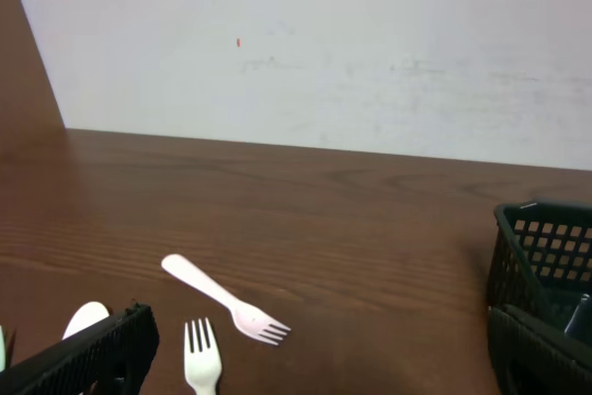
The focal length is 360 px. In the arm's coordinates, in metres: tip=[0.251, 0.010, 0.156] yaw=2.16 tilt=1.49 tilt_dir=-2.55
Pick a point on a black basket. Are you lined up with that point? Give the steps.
Black basket: pixel (564, 273)
Where the gripper would land if it went straight down: below the image
Offset right in the image ≈ 0.238 m
Offset up in the image ≈ 0.186 m
Image right, in the arm's axes = (cos(yaw), sin(yaw)) = (cos(2.16), sin(2.16)) = (-0.556, 0.831)
Image up, in the arm's axes = (-sin(yaw), cos(yaw)) = (-0.831, -0.556)
Move = offset right × image right + offset up × image up = 0.238 × (-0.556, 0.831) + 0.186 × (-0.831, -0.556) = (-0.287, 0.094) m
Target = tip + move = (0.251, 0.010) + (-0.287, 0.094) = (-0.036, 0.104) m
Length of the move = √((-0.287)² + 0.094²) = 0.302 m
Lined up (within 0.02 m)? 0.302 ≥ 0.02, so no
